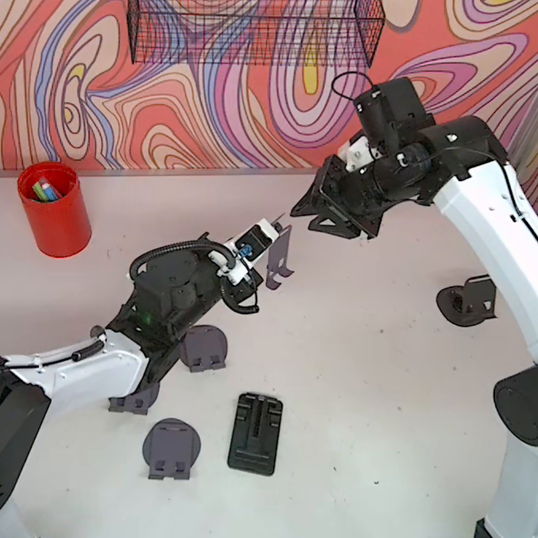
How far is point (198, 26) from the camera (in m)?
1.030
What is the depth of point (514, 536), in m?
0.628
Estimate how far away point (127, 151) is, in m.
1.228
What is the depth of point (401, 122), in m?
0.616
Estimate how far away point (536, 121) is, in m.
1.148
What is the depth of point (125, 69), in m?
1.089
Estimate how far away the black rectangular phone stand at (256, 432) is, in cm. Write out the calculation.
Edges: (248, 472), (263, 393)
Actual span ≈ 11.3 cm
Span in the image = √((263 - 248)² + (472 - 393)²) = 80 px
Focal length ≈ 580 px
Depth = focal length · actual span / span in the image = 580 · 11.3 / 80 = 81.9 cm
